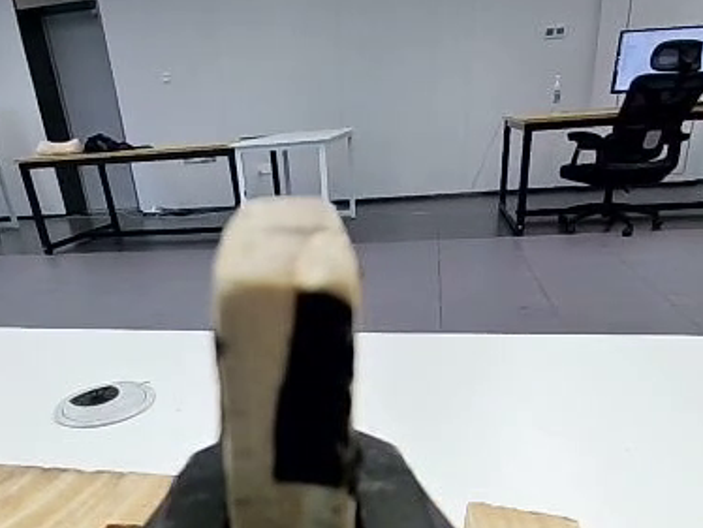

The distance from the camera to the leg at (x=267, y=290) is 55 millimeters.
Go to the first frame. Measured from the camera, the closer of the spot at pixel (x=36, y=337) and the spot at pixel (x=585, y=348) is the spot at pixel (x=585, y=348).
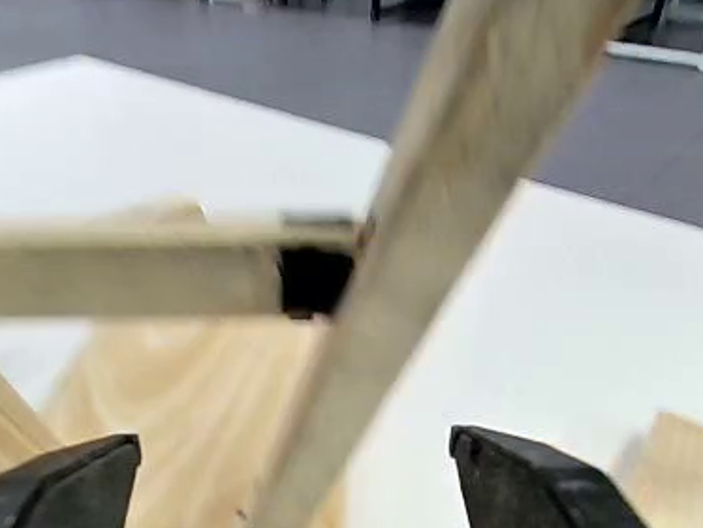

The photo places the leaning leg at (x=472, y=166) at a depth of 89 millimeters.
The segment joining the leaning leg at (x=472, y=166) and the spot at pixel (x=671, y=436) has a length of 203 millimeters.
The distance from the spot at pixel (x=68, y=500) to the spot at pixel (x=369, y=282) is 59 millimeters.
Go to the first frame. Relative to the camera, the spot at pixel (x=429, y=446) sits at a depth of 245 millimeters.
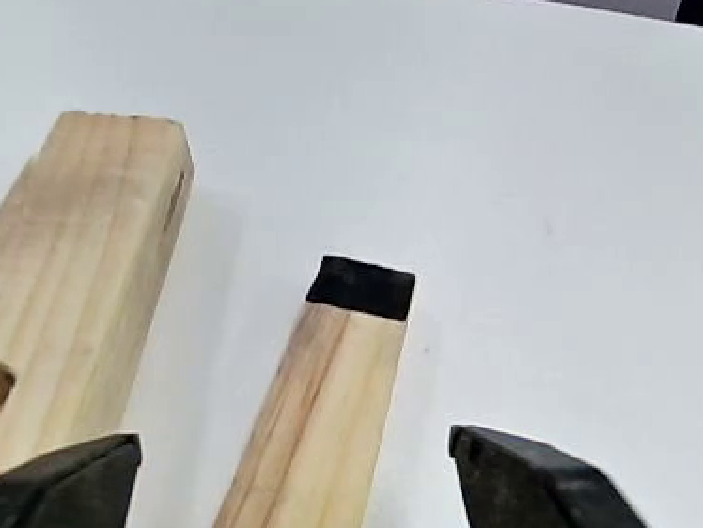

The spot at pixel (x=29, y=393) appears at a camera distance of 107 millimeters.
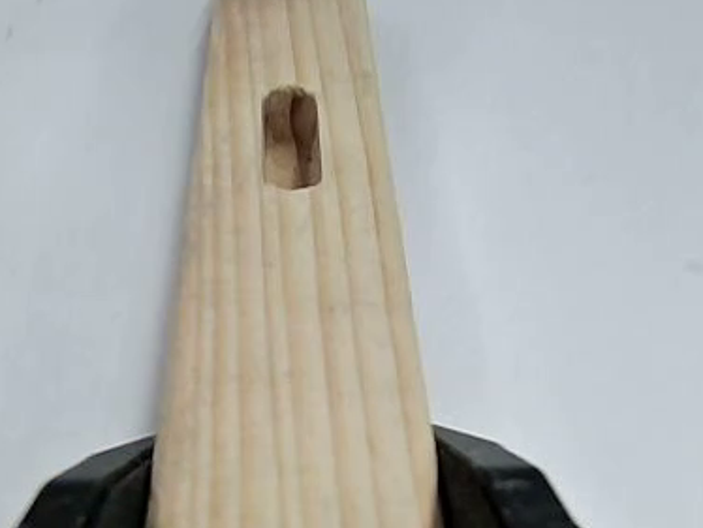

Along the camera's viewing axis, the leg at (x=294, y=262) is 100 millimeters out.
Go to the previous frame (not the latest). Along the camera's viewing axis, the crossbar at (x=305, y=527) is 98 millimeters out.
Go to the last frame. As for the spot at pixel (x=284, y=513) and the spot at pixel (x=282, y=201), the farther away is the spot at pixel (x=282, y=201).
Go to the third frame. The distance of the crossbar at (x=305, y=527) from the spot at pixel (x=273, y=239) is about 103 millimeters.
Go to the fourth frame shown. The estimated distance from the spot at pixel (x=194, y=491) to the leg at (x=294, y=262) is 43 millimeters.
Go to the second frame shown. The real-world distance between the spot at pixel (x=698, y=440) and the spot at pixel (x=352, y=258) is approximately 202 millimeters.
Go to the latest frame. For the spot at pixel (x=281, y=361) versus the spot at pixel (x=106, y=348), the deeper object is the spot at pixel (x=106, y=348).
